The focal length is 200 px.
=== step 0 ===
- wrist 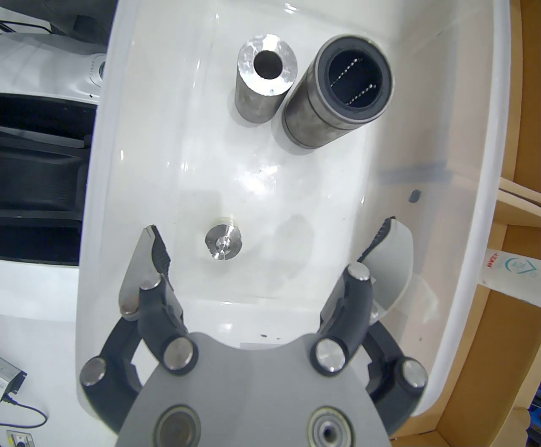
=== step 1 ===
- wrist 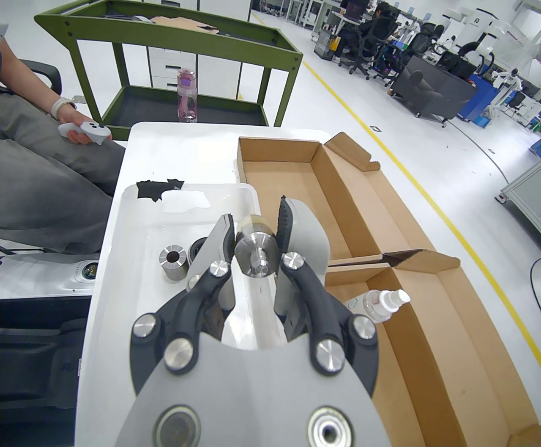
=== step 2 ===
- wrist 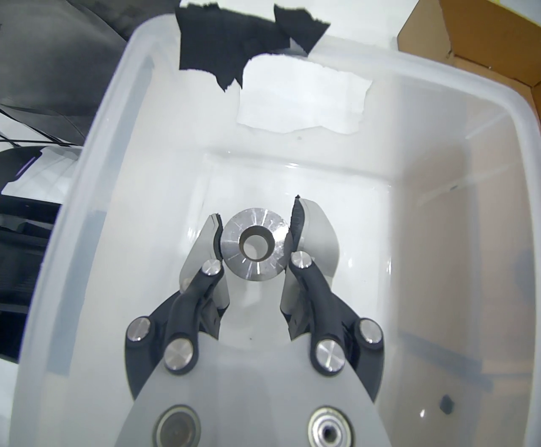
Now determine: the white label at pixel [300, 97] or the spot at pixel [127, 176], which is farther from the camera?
white label at pixel [300, 97]

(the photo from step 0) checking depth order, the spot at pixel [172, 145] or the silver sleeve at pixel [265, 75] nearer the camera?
silver sleeve at pixel [265, 75]

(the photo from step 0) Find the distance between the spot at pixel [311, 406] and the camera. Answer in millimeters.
47

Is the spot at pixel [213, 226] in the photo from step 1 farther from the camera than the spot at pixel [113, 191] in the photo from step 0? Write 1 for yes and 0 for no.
1

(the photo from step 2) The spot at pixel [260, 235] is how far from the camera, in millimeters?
116

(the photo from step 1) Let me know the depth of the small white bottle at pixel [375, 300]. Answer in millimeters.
250

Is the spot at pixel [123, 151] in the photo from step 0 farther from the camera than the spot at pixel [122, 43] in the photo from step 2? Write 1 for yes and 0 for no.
0

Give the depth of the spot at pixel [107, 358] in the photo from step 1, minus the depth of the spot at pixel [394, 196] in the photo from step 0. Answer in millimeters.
65

